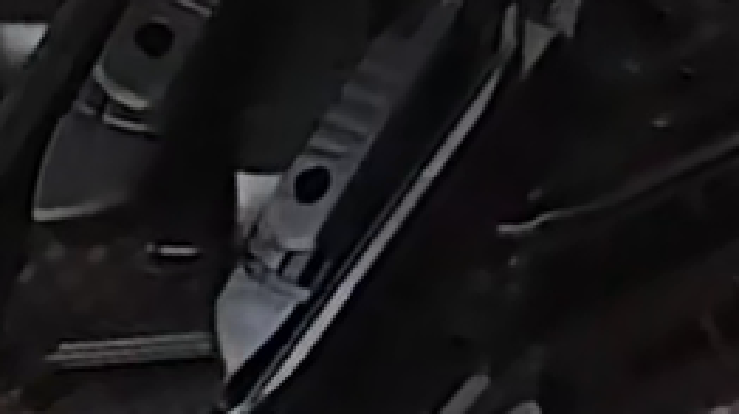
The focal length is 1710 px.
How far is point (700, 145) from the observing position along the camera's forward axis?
245mm

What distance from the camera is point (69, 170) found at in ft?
0.780

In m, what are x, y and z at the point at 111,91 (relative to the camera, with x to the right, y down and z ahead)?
(-0.036, -0.016, 0.238)

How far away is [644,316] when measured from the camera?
0.246 m

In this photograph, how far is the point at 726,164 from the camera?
0.804 ft

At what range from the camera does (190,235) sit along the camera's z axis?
259mm

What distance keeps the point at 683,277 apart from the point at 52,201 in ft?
0.297

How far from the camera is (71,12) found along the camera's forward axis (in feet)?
0.796

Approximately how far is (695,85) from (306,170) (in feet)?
0.201

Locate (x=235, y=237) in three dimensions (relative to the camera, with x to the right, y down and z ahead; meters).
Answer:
(-0.020, 0.005, 0.259)

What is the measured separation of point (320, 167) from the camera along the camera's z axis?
0.236 m

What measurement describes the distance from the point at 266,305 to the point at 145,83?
0.117 feet

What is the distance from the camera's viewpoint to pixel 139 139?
0.237 m

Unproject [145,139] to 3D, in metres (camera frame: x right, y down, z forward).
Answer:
(-0.031, -0.009, 0.238)

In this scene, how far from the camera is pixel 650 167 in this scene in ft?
0.803
